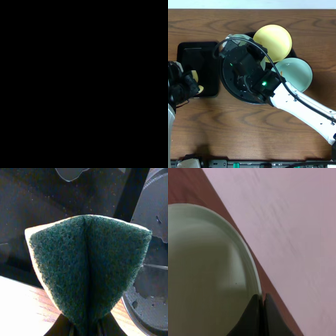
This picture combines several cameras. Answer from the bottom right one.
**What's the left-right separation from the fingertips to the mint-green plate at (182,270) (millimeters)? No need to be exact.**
76mm left

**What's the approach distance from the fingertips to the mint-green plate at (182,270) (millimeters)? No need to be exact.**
approximately 54mm

